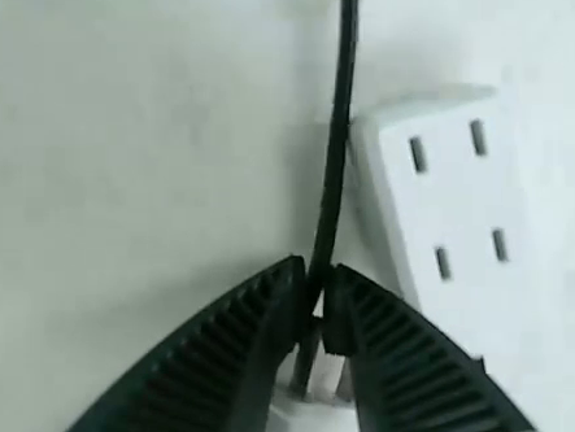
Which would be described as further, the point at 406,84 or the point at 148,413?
the point at 406,84

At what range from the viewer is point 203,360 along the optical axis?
101mm

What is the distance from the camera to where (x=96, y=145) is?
0.126 m

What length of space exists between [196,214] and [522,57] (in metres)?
0.084

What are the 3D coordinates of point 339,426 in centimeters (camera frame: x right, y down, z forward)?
(1.2, 4.9, 13.9)

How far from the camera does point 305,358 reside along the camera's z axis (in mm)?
134

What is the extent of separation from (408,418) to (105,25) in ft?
0.312

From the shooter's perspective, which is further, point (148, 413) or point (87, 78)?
point (87, 78)

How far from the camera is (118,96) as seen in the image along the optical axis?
125mm

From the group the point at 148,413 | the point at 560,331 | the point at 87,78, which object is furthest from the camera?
the point at 560,331

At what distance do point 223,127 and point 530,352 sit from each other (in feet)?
0.301

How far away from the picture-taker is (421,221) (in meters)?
0.129

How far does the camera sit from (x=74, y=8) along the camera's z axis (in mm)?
122

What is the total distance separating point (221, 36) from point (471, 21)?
0.057 meters

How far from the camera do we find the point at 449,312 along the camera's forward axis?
0.438 ft

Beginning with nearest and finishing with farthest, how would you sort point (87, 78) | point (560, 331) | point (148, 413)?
point (148, 413) < point (87, 78) < point (560, 331)

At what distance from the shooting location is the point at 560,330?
14.6 centimetres

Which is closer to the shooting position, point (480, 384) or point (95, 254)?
point (480, 384)

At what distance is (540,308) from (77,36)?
0.121 m

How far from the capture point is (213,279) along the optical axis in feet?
0.425

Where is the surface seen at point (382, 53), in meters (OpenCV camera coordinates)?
(0.021, -0.037, 0.131)

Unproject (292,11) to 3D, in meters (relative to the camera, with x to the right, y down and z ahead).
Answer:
(0.001, -0.044, 0.126)

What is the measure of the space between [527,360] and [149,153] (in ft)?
0.336
